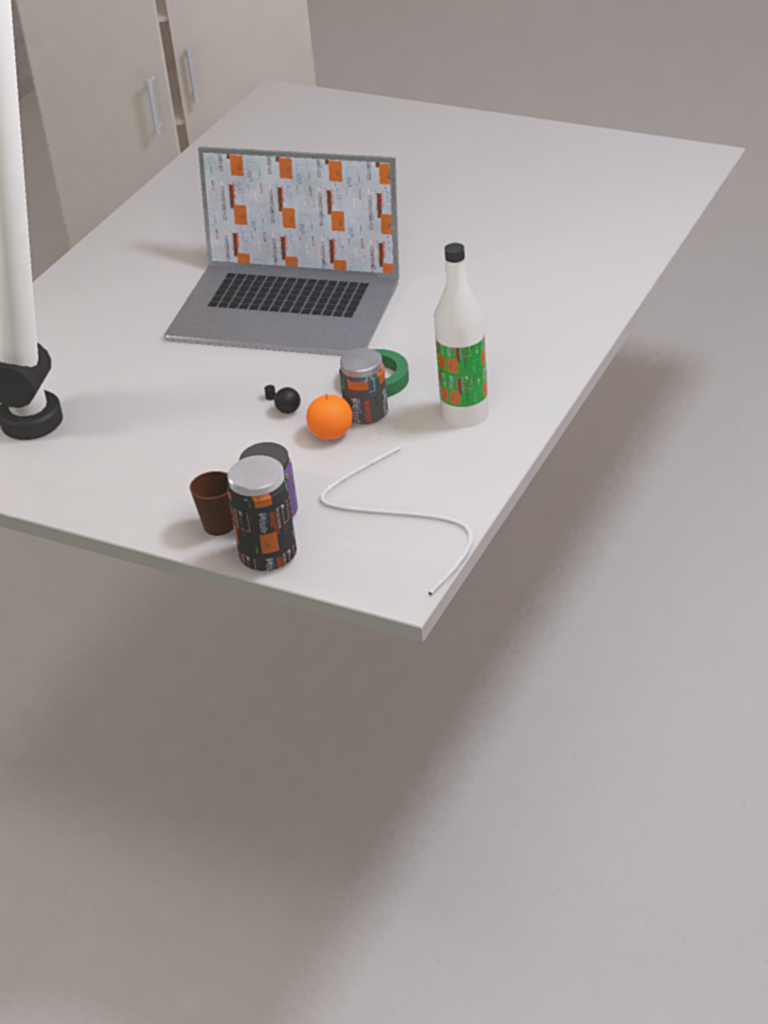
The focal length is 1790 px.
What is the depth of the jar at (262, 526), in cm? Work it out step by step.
Real size ≈ 16.7 cm
Endpoints: (253, 456), (269, 570)
Size in the image = √((269 − 253)² + (570 − 456)²) = 115 px
Distance from the camera = focal length × real size ÷ size in the image = 1790 × 16.7 ÷ 115 = 259.9 cm
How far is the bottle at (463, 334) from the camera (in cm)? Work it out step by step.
Real size ≈ 7.6 cm
Endpoints: (435, 336), (484, 334)
Size in the image = √((484 − 435)² + (336 − 334)²) = 49 px
Distance from the camera = focal length × real size ÷ size in the image = 1790 × 7.6 ÷ 49 = 277.6 cm
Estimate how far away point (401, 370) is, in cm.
289.1
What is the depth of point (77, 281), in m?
3.242
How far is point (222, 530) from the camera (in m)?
2.628
